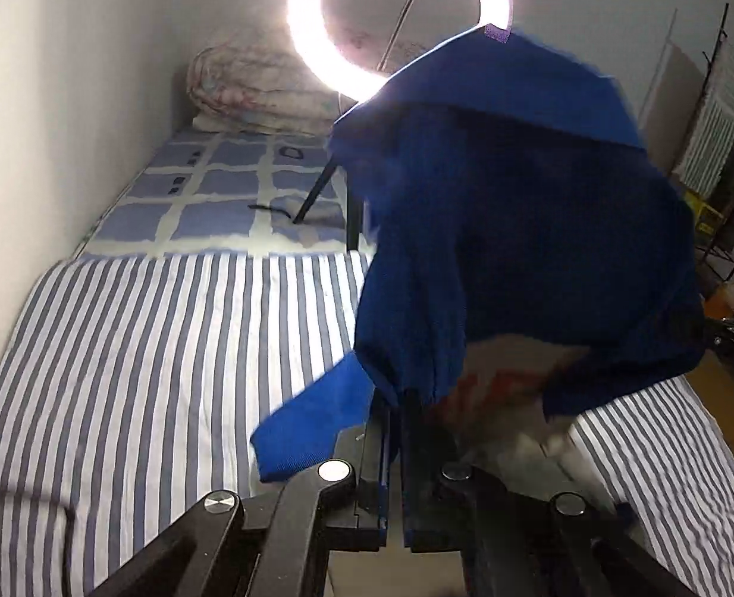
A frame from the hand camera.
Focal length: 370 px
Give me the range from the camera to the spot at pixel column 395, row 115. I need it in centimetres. 9.5 cm
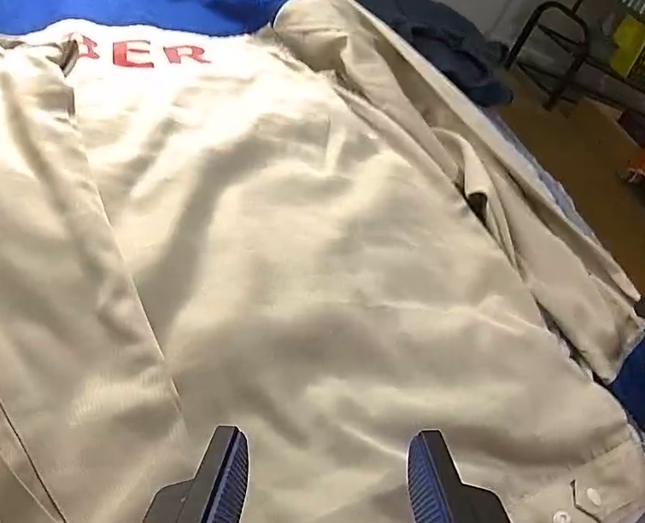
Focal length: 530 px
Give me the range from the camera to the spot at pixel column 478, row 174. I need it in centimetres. 42.0 cm
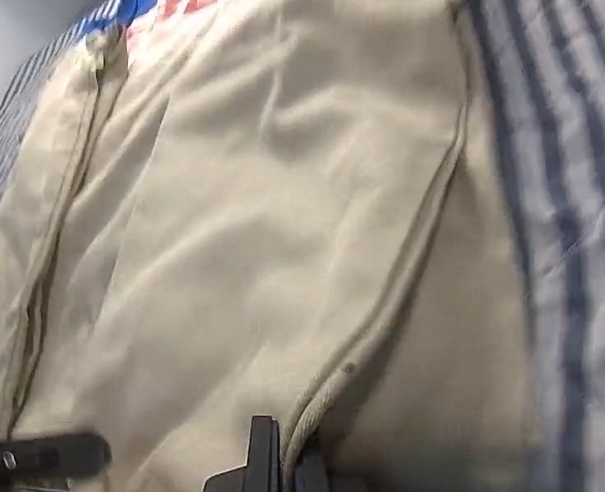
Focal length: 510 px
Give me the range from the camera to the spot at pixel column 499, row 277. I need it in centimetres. 17.6 cm
